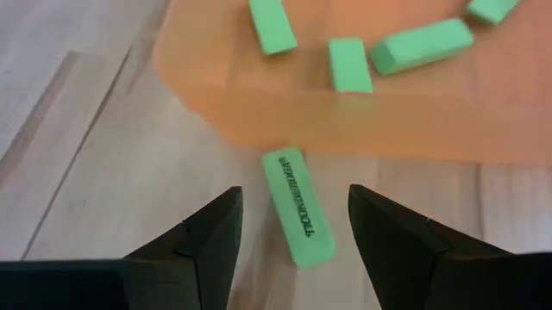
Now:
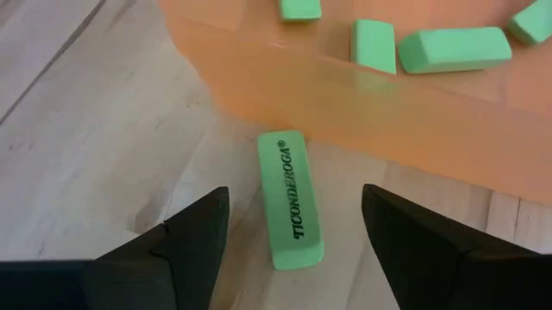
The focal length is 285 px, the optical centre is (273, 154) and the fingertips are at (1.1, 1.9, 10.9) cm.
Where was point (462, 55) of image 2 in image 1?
[427, 50]
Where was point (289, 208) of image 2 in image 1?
[297, 212]
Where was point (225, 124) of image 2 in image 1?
[233, 153]
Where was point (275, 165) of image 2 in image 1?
[280, 178]
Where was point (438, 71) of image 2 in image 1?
[409, 67]
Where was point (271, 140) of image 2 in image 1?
[273, 159]
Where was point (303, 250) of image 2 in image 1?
[316, 246]
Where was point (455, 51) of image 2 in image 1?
[420, 48]
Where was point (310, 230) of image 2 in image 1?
[318, 228]
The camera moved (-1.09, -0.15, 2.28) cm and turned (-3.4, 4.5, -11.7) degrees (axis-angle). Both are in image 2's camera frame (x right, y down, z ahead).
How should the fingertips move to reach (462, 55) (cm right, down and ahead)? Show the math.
In image 1: (427, 50)
Lens distortion: small
With the camera's turn undone = (427, 50) rotated by (3.4, -4.5, 11.7) degrees = (421, 66)
Shift in x = 421 − 462 = -41 px
Pixels from centre = 421 − 273 = 148 px
Depth = (focal length × move right − pixels from centre × move ahead) ÷ shift = (285 × (-1.09) − 148 × 2.28) ÷ (-41) = (-310.65 − 337.44) ÷ (-41) = -648.09 ÷ (-41) = 15.8 cm
Right of the camera ≈ 10.6 cm
Down from the camera ≈ -5.6 cm
From the fingertips = (right, down, depth) − fingertips = (10.6, -5.6, 15.8) − (1.1, 1.9, 10.9) = (9.5, -7.5, 4.9) cm
Would the fingertips close on that exact spot? no
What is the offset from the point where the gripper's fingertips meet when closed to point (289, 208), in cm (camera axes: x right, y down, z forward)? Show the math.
In image 1: (297, 212)
Lens distortion: small
With the camera's turn undone = (297, 212) rotated by (3.4, -4.5, 11.7) degrees = (264, 196)
Shift in x = 264 − 289 = -25 px
Pixels from centre = 264 − 273 = -9 px
Depth = (focal length × move right − pixels from centre × move ahead) ÷ shift = (285 × (-1.09) − (-9) × 2.28) ÷ (-25) = (-310.65 − (-20.52)) ÷ (-25) = -290.13 ÷ (-25) = 11.6 cm
Right of the camera = (x − centre x) × depth ÷ focal length = (289 − 273) × 11.6 ÷ 285 = 0.7 cm
Down from the camera = (y − centre y) × depth ÷ focal length = (208 − 154) × 11.6 ÷ 285 = 2.2 cm
From the fingertips = (right, down, depth) − fingertips = (0.7, 2.2, 11.6) − (1.1, 1.9, 10.9) = (-0.4, 0.3, 0.7) cm
Would the fingertips close on that exact spot? maybe
